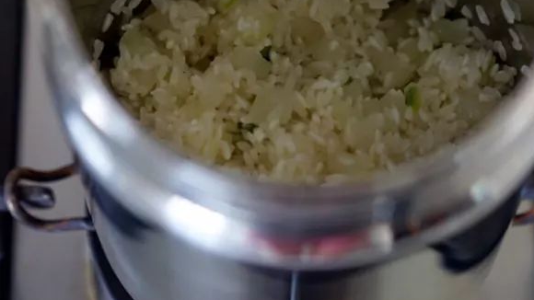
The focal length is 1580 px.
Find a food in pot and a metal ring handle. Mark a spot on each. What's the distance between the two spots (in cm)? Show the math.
Food in pot: pixel (307, 56), depth ≈ 47.5 cm
Metal ring handle: pixel (21, 204), depth ≈ 41.9 cm
Difference across the image ≈ 8.4 cm
Depth difference = 47.5 - 41.9 = 5.6 cm
Straight-line distance = sqrt(difference across the image^2 + depth difference^2) = sqrt(8.4^2 + 5.6^2) = 10.1 cm
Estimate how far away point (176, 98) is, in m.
0.458
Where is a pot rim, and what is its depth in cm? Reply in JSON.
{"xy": [284, 204], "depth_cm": 34.1}
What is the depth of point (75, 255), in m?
0.475
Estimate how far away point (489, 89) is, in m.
0.462
